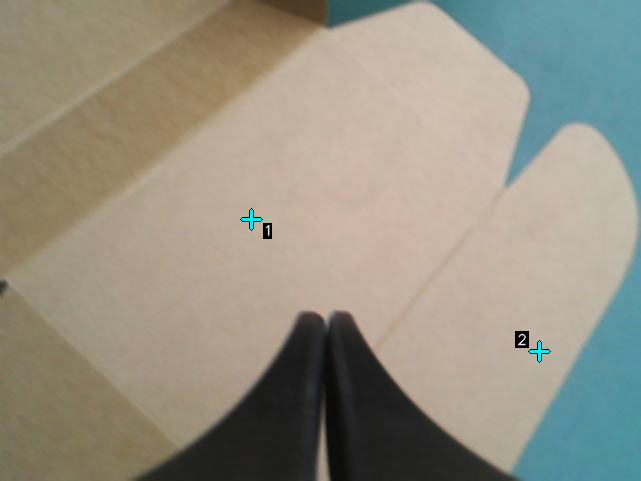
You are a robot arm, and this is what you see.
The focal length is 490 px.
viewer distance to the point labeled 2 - 32.4 cm
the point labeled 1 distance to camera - 33.8 cm
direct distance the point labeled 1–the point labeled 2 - 20.9 cm
